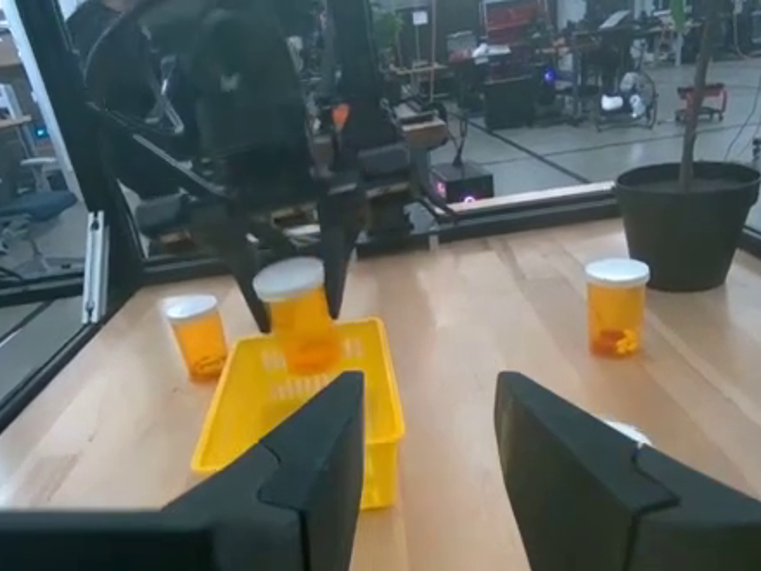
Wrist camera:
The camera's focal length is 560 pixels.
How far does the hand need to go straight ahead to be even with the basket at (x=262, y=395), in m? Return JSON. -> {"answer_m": 0.260}
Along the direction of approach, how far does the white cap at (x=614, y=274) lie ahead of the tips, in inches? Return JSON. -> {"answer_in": 12.1}
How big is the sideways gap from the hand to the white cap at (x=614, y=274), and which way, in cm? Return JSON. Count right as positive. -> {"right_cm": 16.2}
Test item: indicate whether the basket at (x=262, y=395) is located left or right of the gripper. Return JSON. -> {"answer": "left"}
